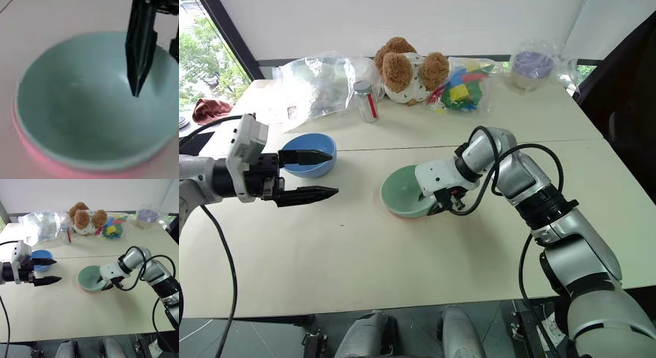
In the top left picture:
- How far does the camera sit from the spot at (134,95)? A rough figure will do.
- Roughly 10 in
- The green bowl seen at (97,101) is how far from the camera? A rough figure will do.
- Roughly 11 in
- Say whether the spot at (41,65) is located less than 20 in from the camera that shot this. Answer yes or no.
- Yes
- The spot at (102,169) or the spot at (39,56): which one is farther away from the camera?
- The spot at (39,56)
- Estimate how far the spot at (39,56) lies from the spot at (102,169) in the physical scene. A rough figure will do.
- Roughly 4 in
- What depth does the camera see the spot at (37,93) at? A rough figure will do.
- Roughly 10 in
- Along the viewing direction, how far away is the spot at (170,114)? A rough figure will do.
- Roughly 9 in
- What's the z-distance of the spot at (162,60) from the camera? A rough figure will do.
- Roughly 10 in
